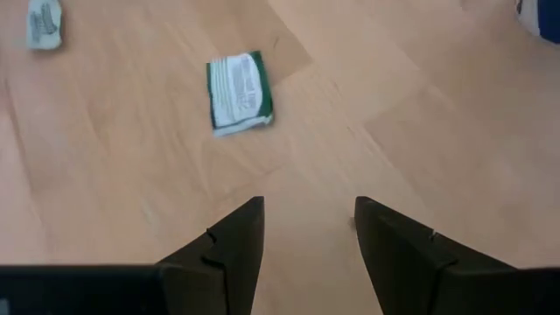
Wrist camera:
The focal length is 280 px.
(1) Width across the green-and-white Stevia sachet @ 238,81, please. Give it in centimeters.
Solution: around 3.7 centimeters
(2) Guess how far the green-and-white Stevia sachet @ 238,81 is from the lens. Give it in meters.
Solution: around 0.169 meters
